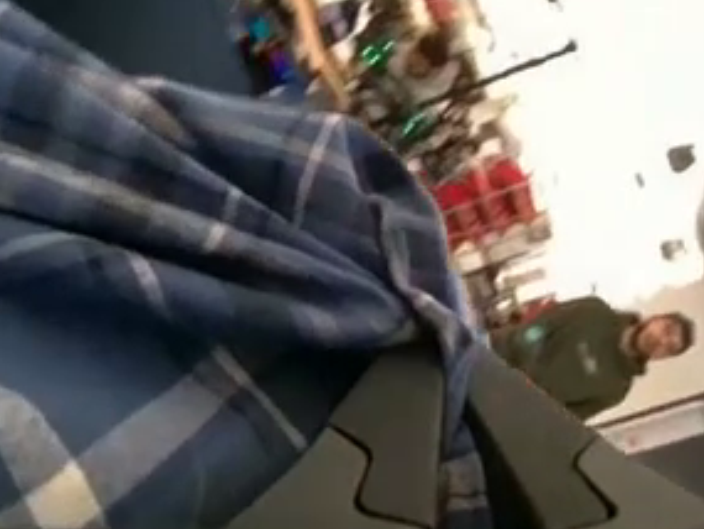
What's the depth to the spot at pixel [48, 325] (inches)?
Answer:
4.0 in.
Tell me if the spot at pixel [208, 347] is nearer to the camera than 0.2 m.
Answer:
Yes.
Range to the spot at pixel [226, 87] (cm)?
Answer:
59.0 cm.
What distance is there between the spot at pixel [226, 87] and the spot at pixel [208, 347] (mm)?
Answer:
512 mm.
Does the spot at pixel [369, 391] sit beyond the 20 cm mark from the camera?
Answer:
No.
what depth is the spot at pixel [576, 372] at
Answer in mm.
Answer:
3360 mm.
